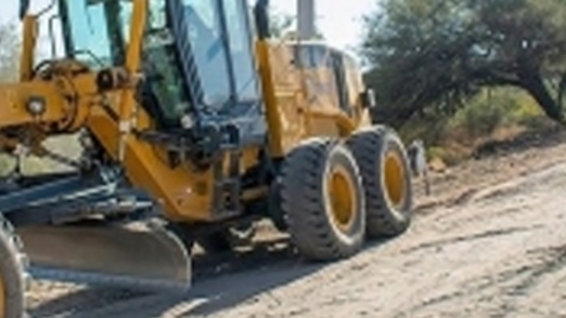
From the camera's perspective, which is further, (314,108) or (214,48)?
(314,108)

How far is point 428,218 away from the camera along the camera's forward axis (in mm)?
12414

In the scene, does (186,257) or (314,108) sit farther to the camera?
(314,108)

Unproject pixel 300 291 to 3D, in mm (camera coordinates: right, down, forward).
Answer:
(132, 1009, 8157)

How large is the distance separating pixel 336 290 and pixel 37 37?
3152mm

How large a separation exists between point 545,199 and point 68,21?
21.1 ft

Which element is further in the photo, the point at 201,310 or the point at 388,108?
the point at 388,108

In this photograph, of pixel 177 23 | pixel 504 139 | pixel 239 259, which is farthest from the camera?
pixel 504 139

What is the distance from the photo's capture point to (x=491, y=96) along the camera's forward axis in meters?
43.9

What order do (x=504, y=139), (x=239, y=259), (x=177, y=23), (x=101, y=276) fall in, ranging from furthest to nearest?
(x=504, y=139) → (x=239, y=259) → (x=177, y=23) → (x=101, y=276)

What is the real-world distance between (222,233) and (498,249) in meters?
2.81

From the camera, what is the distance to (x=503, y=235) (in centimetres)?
991

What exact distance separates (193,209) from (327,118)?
270 cm

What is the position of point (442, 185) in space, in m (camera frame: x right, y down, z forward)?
(2.52, 0.42, 17.12)

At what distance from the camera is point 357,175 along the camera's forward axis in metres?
10.1

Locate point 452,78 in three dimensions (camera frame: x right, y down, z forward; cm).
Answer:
(583, -279, 3723)

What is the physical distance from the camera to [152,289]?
7.35 meters

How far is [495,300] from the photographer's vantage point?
274 inches

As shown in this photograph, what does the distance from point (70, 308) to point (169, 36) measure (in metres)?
2.30

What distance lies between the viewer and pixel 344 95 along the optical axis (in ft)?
38.5

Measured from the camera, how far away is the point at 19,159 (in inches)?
297

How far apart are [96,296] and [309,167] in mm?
2145

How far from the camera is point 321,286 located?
27.3ft
